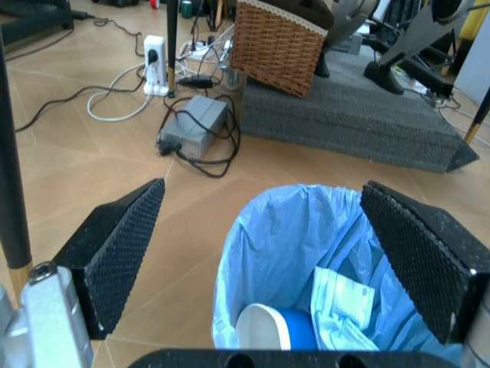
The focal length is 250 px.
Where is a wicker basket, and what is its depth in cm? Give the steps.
Location: (276, 44)
Endpoints: (234, 30), (316, 63)
Apparent span = √((316 - 234)² + (63 - 30)²) = 88 px
Real span ≈ 28.2 cm
Distance from the camera = focal length × real span / apparent span = 250 × 28.2 / 88 = 80.1 cm
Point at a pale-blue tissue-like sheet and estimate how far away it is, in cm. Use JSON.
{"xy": [295, 229], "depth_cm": 31.2}
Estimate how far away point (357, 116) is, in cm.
83.9
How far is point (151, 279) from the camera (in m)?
0.484
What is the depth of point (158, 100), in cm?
98.9
